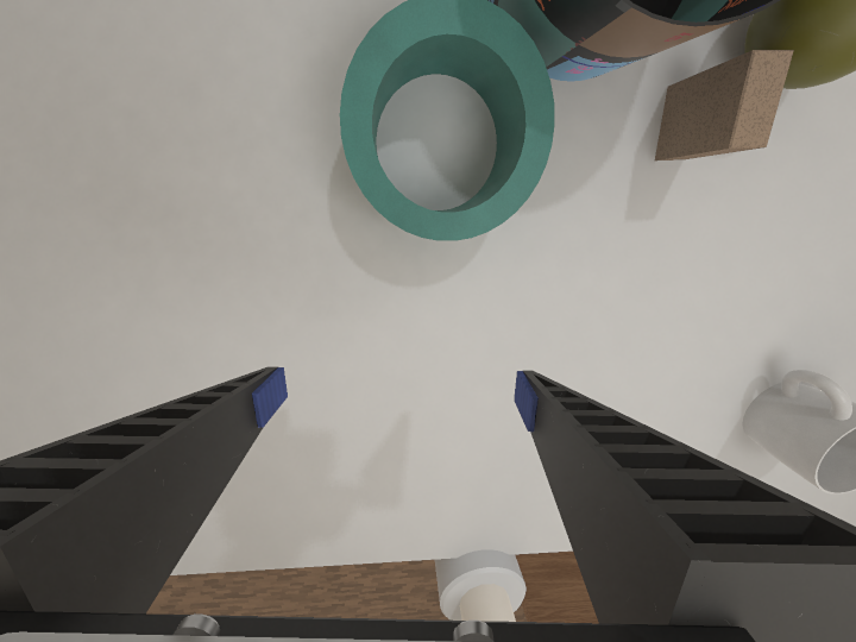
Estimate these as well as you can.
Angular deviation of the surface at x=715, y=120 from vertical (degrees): 0
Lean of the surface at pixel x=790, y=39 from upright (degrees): 13
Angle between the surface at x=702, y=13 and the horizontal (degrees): 84
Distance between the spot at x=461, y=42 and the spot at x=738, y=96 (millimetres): 143
